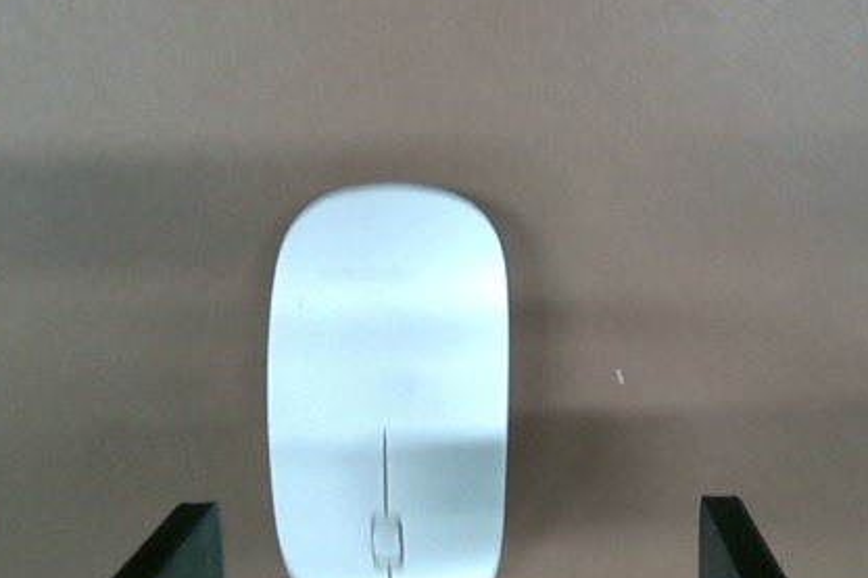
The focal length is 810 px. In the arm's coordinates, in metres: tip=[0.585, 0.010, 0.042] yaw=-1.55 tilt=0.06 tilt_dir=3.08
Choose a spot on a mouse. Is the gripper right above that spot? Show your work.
Mouse: pixel (387, 401)
Going straight down, the gripper lands at: (473, 447)
Gap right in the image ~ -0.021 m
Gap up in the image ~ 0.011 m
Image right, in the arm's axes = (cos(yaw), sin(yaw)) = (cos(-1.55), sin(-1.55)) = (0.021, -1.000)
Image up, in the arm's axes = (-sin(yaw), cos(yaw)) = (1.000, 0.021)
Move = gap right * image right + gap up * image up = -0.021 * (0.021, -1.000) + 0.011 * (1.000, 0.021) = (0.011, 0.021) m
Goal = tip + move = (0.585, 0.010) + (0.011, 0.021) = (0.596, 0.031) m
Distance to move = sqrt(0.011**2 + 0.021**2) = 0.024 m
Lined up (within 0.02 m)? 0.024 >= 0.02, so no
